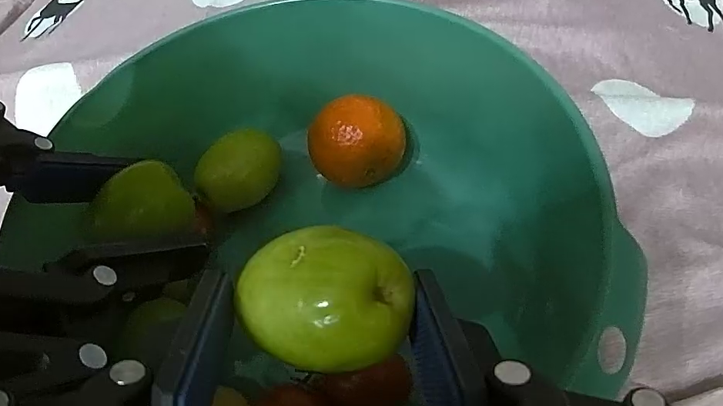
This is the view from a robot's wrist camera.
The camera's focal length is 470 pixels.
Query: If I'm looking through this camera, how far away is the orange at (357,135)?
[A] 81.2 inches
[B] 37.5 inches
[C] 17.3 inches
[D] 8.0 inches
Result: [D] 8.0 inches
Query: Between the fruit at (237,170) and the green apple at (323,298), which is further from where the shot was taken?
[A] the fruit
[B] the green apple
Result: [A] the fruit
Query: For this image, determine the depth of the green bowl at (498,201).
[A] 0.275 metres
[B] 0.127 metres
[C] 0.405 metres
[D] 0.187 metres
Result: [D] 0.187 metres
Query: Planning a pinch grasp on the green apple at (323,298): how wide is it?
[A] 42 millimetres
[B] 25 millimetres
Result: [A] 42 millimetres
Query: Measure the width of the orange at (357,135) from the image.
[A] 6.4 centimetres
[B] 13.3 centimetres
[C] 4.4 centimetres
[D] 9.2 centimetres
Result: [C] 4.4 centimetres
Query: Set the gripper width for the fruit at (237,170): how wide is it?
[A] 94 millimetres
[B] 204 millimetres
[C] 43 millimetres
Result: [C] 43 millimetres
